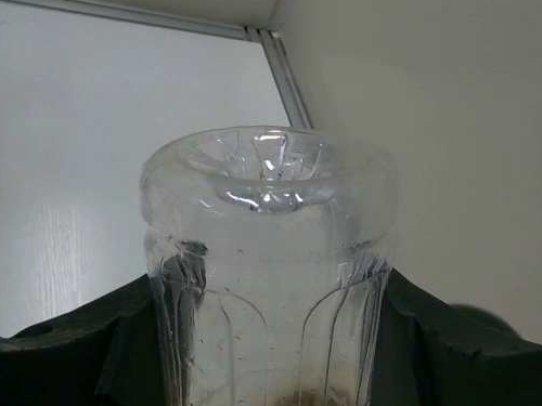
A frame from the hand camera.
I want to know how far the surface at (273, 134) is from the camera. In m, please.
The depth is 0.162 metres.

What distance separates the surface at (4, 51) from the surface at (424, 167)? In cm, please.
63.4 centimetres or so.

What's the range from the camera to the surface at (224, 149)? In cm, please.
16.1 centimetres or so.

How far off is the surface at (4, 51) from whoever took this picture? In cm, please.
64.6 centimetres or so.

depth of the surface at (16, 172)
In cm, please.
55.5 centimetres or so.

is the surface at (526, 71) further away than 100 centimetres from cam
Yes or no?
no

